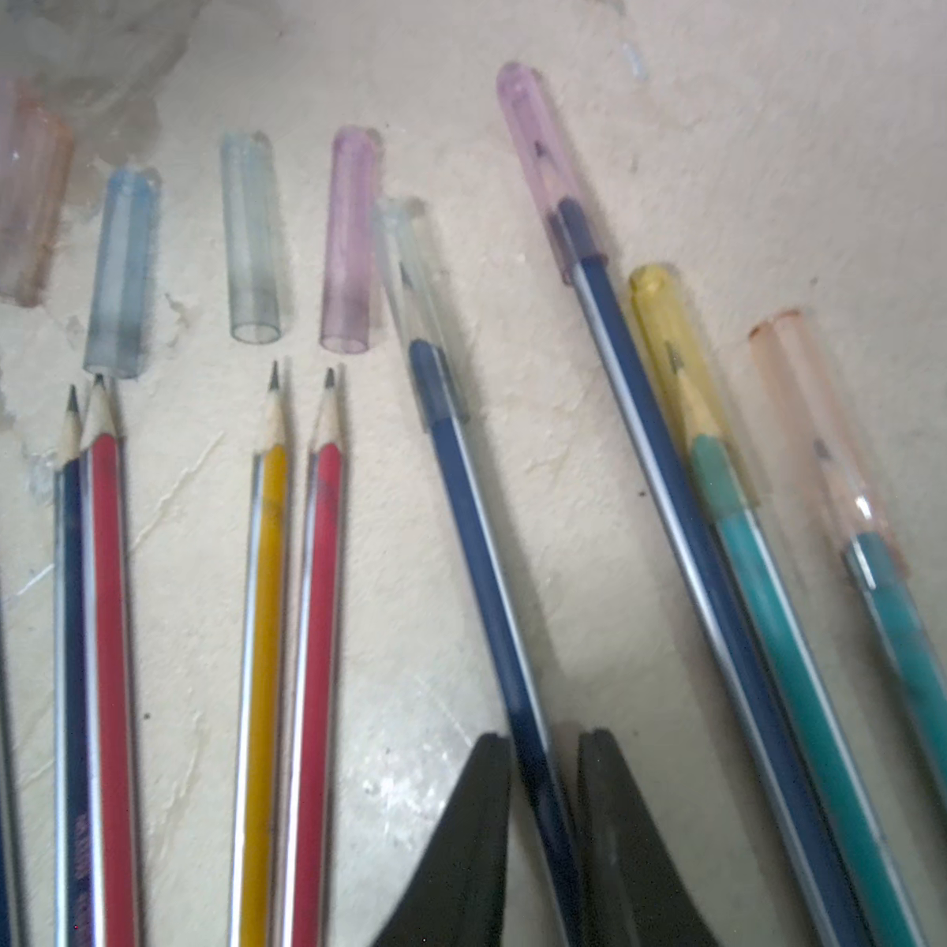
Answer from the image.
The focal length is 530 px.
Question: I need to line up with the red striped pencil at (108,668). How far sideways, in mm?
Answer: left by 95 millimeters

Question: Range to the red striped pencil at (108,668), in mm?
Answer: 114 millimeters

